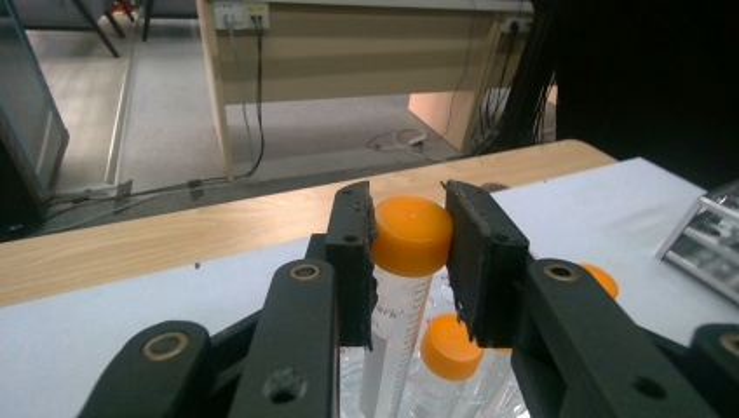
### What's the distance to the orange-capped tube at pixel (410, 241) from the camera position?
about 9.4cm

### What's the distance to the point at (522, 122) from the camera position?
about 148.0cm

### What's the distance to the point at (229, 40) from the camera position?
about 124.6cm

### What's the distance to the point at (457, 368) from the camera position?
about 12.6cm

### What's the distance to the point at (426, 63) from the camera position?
about 156.2cm

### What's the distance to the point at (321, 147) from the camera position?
about 187.6cm

